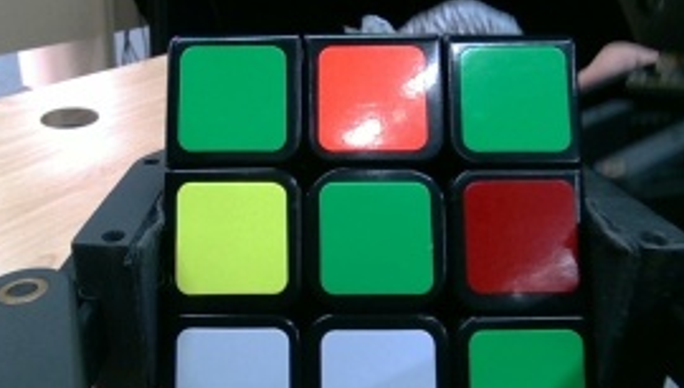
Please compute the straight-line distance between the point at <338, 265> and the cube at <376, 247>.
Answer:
around 6 millimeters
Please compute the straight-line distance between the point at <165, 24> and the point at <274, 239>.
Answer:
around 1550 millimeters
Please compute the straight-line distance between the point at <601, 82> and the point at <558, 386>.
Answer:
around 152 millimeters
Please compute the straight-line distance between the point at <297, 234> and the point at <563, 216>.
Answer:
around 39 millimeters
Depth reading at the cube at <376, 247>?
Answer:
around 83 millimeters
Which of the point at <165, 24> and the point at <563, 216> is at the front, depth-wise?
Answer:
the point at <563, 216>
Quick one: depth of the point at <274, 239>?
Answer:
around 82 millimeters
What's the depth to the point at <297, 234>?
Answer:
around 83 millimeters
